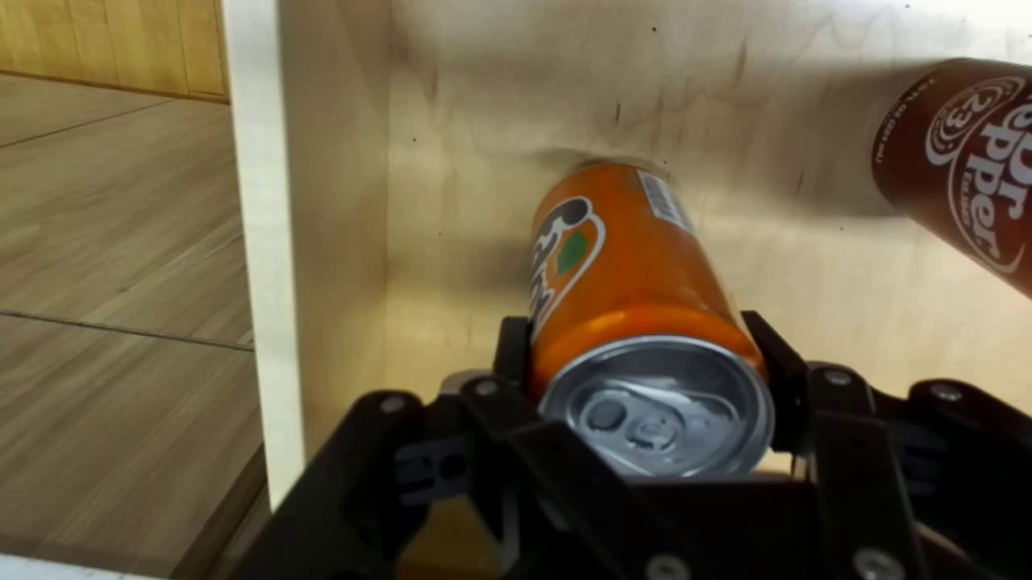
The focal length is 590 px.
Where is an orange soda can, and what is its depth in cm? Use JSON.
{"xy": [647, 361], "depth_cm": 12.7}
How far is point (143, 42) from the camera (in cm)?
90.6
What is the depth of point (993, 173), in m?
0.152
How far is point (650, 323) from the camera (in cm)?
12.6
